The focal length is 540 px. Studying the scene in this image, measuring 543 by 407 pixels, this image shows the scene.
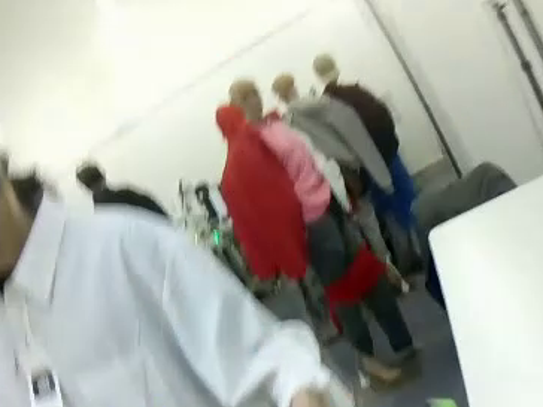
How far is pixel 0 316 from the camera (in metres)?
0.74

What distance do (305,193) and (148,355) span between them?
174.8cm

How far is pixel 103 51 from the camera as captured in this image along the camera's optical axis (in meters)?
5.49

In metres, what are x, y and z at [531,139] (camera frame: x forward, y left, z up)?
(3.408, -1.793, 0.479)

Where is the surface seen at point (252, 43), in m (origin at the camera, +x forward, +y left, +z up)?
(5.237, 0.180, 1.607)

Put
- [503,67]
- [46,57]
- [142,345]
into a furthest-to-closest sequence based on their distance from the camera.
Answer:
[46,57] > [503,67] > [142,345]

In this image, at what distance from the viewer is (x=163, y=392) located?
0.71 m

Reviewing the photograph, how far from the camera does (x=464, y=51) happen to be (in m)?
3.37

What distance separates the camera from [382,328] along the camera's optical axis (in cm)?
260.9

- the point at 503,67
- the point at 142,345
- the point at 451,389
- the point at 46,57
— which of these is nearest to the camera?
the point at 142,345

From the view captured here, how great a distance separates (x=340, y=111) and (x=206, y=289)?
8.725 feet

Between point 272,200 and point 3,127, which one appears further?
point 3,127

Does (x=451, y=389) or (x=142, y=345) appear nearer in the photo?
(x=142, y=345)

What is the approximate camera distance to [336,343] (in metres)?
3.16

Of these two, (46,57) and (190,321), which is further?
(46,57)

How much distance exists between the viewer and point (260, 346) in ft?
2.35

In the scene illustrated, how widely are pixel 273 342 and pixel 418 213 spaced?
1.78 m

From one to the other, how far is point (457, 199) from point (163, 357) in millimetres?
1819

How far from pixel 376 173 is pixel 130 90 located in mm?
3325

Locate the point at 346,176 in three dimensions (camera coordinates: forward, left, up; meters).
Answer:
(3.214, -0.453, 0.166)

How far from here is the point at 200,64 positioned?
539.4 cm

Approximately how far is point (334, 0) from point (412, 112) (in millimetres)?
1324

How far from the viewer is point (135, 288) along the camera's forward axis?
723 mm
